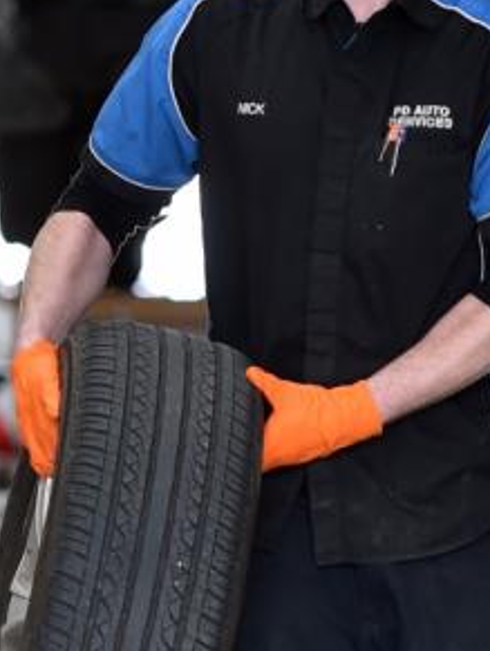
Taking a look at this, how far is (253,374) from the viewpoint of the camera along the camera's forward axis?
509 cm

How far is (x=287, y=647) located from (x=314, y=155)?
558 mm

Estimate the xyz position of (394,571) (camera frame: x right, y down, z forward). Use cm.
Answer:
(17, 27, 509)

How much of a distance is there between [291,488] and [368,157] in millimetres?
382

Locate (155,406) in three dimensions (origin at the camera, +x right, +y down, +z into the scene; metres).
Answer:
(-0.10, 0.09, 5.08)

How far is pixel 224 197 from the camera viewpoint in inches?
209

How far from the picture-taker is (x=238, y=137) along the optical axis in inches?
207

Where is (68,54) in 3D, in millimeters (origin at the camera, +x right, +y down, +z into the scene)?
(-441, -675, 11481)

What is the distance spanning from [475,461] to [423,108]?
40 cm

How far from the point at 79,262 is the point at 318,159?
39cm

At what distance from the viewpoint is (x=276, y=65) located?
526cm

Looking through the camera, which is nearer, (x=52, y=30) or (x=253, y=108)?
(x=253, y=108)

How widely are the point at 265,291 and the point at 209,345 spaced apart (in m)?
0.14

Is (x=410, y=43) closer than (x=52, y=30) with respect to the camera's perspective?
Yes

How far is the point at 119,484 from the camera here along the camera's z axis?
5.02 meters

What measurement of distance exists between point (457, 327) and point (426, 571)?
273mm

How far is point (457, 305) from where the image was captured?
16.9ft

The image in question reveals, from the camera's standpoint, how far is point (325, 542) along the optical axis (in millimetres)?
5079

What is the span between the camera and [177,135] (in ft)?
17.8

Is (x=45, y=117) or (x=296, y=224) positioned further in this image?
(x=45, y=117)

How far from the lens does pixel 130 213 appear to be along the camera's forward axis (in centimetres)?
551
